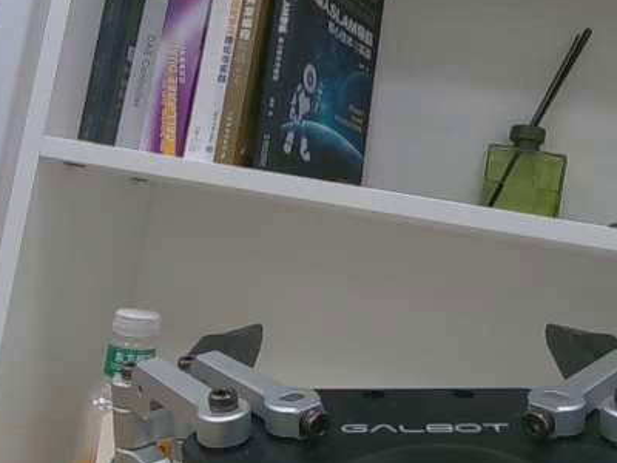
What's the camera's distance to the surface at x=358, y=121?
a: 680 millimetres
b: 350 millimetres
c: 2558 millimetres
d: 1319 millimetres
a
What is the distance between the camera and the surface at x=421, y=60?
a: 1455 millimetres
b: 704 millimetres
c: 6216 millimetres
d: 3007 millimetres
b
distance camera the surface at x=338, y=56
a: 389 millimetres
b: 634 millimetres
b
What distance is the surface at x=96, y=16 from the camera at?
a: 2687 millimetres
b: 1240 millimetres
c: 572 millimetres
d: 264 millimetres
c
